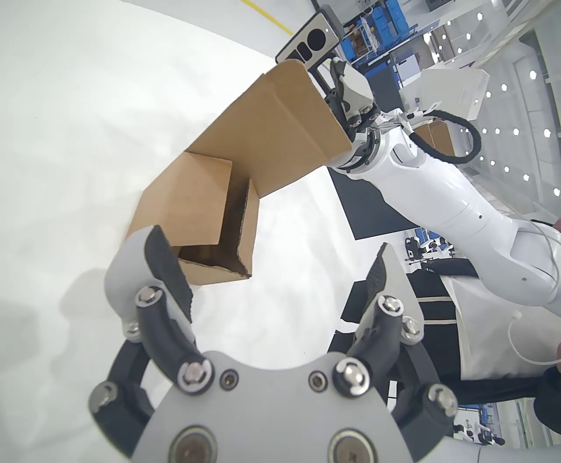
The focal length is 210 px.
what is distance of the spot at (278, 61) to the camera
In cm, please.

That's 21.9 cm.

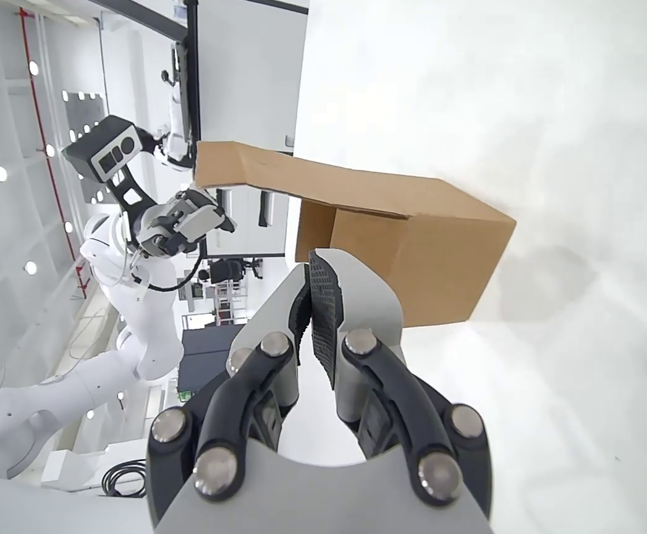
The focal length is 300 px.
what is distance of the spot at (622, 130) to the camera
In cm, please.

That's 12.1 cm.

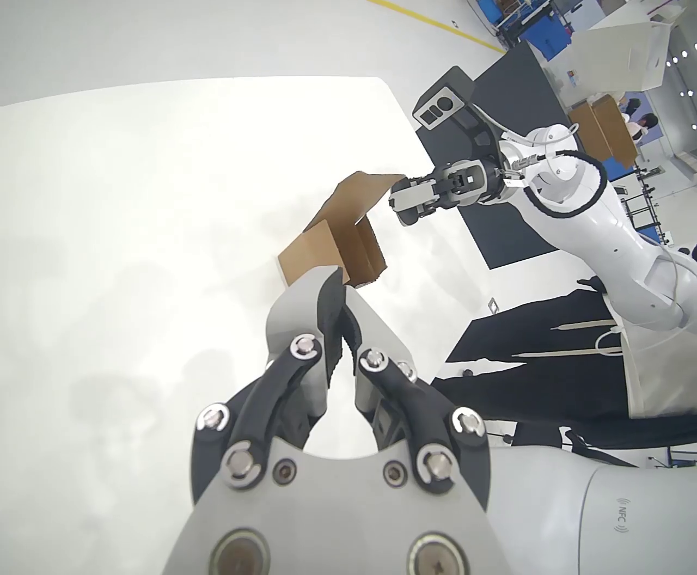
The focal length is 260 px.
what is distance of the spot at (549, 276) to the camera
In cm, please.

That's 299.2 cm.

